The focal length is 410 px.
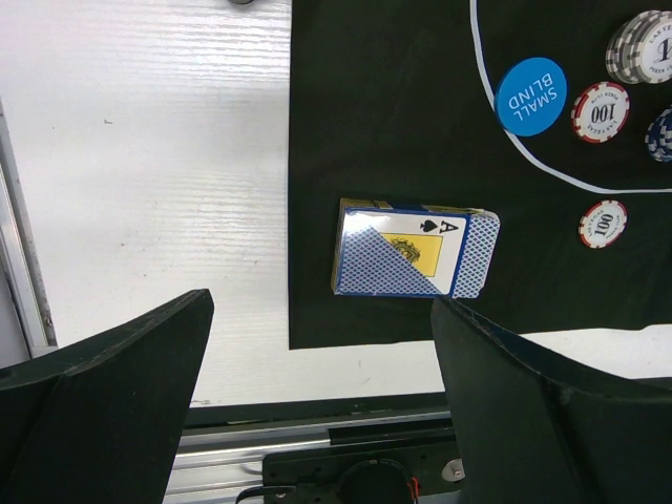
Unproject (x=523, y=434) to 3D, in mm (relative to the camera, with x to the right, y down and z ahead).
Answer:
(36, 34, 78)

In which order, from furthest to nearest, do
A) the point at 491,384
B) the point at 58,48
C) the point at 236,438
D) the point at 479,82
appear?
the point at 236,438
the point at 479,82
the point at 58,48
the point at 491,384

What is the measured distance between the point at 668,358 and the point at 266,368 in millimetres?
388

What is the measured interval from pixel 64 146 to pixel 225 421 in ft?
0.807

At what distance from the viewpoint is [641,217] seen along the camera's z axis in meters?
0.330

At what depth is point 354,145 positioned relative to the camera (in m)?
0.274

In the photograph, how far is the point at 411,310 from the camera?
0.331m

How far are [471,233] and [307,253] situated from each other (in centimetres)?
11.8

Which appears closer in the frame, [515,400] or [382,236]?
[515,400]

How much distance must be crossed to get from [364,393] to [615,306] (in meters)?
0.235

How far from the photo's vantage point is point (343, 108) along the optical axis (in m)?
0.265

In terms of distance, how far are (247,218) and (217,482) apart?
250mm

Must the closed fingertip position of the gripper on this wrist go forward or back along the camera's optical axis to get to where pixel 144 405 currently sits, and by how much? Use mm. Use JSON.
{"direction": "back", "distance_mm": 49}

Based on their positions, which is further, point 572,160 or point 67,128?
point 572,160

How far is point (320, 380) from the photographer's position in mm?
346

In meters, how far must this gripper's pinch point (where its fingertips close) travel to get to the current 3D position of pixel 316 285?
0.161

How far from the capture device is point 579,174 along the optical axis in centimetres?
30.8

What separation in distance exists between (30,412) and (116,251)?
0.781ft

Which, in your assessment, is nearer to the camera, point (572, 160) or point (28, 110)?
point (28, 110)

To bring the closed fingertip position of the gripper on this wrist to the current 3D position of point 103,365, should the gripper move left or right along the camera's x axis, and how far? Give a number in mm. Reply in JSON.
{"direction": "left", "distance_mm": 42}

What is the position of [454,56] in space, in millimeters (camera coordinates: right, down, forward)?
(77, -129, 263)

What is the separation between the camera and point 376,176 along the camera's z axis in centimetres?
28.4

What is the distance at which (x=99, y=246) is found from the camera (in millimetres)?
274

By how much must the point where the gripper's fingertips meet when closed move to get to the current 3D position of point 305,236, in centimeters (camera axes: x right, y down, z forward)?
(-1.5, -3.1, 14.4)

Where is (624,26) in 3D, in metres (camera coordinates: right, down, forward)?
(0.190, -0.151, 0.267)

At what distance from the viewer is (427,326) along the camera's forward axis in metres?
0.340

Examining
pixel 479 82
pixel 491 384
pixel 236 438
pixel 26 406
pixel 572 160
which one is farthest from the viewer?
pixel 236 438
